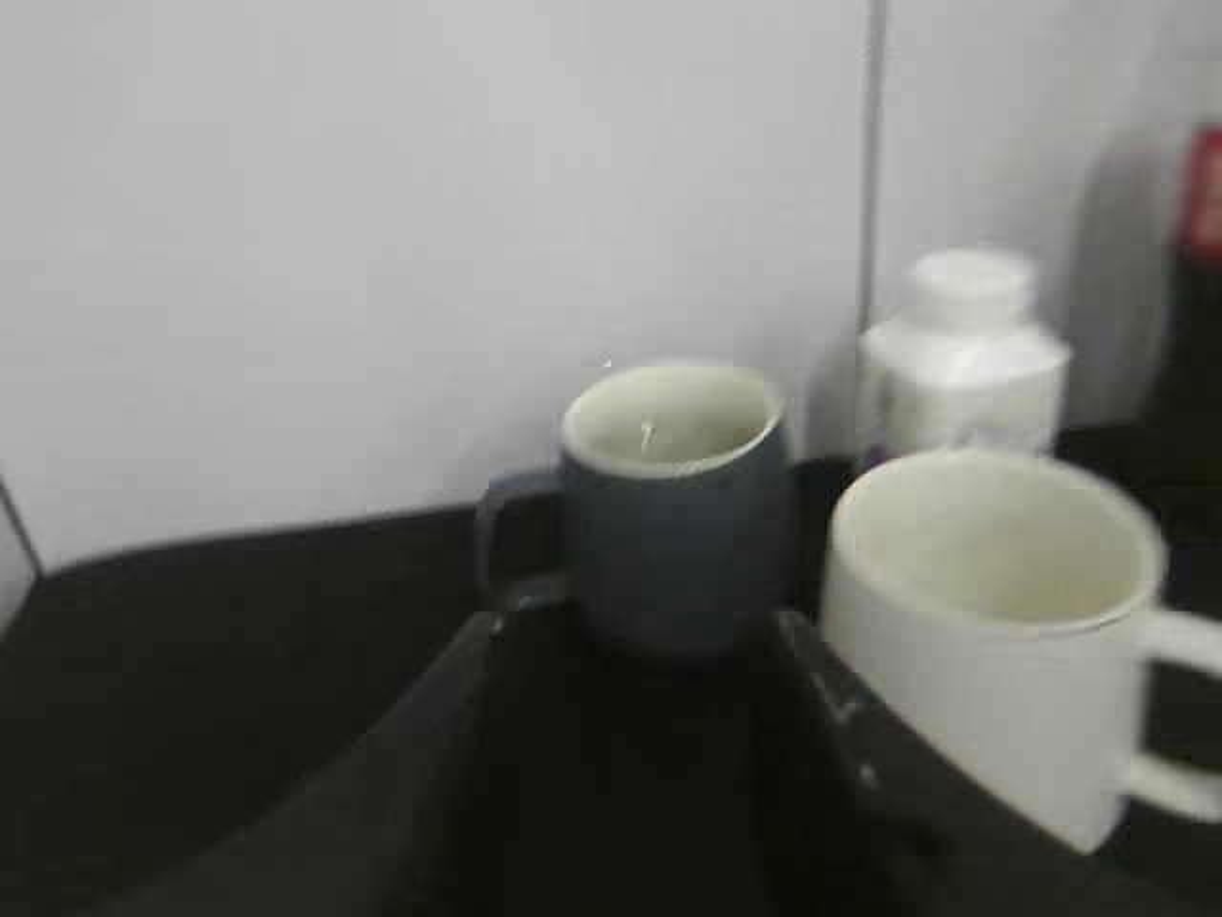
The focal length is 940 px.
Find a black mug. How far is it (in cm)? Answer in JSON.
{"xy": [673, 478], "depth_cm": 29.4}
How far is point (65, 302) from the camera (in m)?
0.390
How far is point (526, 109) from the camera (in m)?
0.367
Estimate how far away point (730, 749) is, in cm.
29.8
